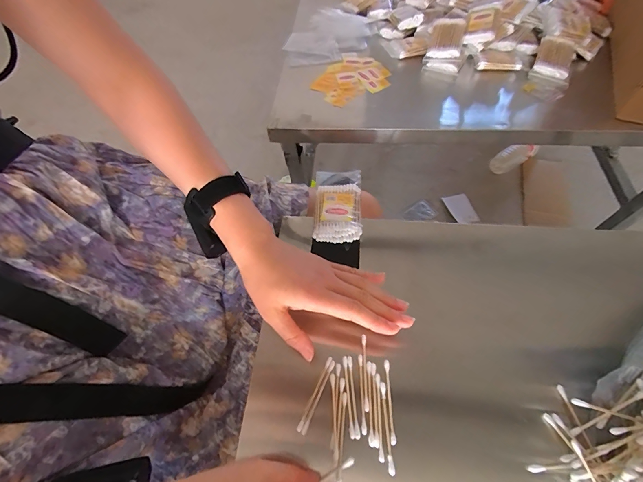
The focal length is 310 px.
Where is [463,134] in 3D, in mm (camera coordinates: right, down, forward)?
(226, -169, 501)

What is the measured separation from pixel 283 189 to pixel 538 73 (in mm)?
511

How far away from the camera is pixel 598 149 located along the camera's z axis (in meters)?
0.781

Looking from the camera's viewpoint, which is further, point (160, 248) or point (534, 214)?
point (534, 214)

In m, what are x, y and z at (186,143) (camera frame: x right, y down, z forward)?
(-0.133, -0.096, 0.310)

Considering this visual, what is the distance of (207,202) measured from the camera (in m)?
0.309

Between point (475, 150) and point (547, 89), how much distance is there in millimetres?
541

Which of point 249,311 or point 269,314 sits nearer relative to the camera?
point 269,314

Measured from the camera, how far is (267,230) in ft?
1.054

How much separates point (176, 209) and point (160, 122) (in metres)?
0.115

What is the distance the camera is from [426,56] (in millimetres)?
591

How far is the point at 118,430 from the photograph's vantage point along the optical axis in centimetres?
32.6

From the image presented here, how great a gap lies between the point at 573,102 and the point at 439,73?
0.237m

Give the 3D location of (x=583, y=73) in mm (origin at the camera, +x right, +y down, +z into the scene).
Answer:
(501, -320, 601)

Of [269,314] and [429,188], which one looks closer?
[269,314]

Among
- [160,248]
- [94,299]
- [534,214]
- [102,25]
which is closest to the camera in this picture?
[102,25]

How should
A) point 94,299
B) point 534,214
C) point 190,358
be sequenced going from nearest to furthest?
point 94,299
point 190,358
point 534,214

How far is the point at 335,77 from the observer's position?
0.595 metres

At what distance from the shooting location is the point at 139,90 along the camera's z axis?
0.285 metres

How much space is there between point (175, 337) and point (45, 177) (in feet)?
0.771

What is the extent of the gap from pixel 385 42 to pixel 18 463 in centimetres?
81.2

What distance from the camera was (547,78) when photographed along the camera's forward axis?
0.560m

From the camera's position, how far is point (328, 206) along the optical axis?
40.6 cm
